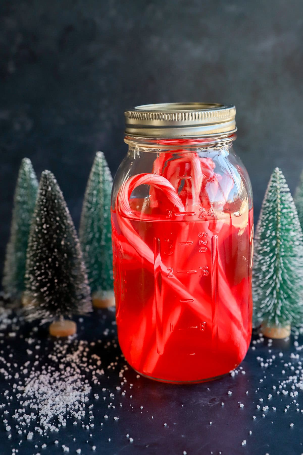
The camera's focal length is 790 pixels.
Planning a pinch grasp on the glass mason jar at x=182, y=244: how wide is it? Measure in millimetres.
approximately 90 millimetres
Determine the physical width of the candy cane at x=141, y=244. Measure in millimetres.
approximately 41 millimetres
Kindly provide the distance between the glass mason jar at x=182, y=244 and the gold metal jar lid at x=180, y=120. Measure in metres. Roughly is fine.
approximately 0.08 metres
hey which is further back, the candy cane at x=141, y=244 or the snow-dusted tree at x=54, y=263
the snow-dusted tree
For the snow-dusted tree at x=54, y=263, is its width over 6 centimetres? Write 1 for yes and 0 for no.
0
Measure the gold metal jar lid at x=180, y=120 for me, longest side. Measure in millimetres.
approximately 68 millimetres
